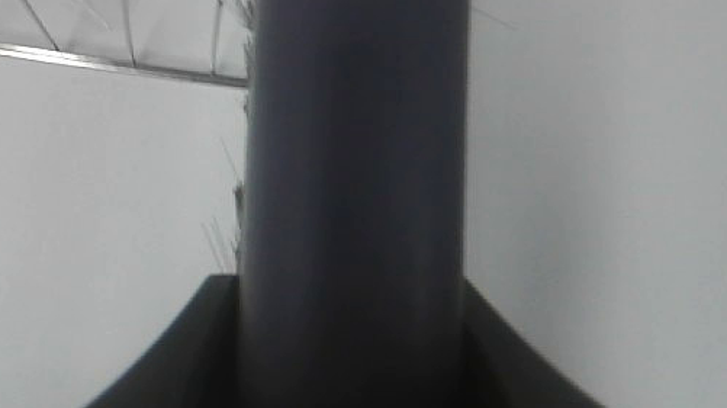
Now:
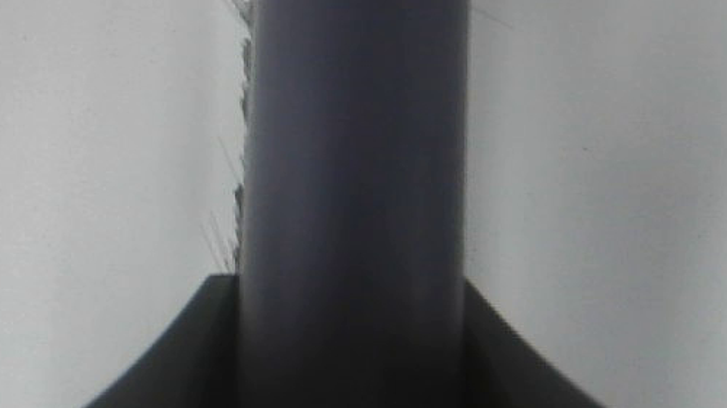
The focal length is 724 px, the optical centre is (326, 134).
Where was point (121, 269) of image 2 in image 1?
hidden
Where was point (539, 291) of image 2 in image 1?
out of view
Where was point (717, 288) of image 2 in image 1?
out of view
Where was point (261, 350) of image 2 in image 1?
on the gripper
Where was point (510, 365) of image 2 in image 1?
on the gripper
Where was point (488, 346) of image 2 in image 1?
on the gripper
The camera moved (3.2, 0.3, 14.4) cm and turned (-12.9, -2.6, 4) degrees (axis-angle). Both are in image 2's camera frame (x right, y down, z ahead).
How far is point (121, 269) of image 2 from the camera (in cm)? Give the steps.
Match in image 1: hidden, so can't triangulate
Depth by eye ≈ 22.6 cm
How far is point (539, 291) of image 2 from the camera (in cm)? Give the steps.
Match in image 1: out of view, so can't triangulate
Depth by eye ≈ 24.1 cm
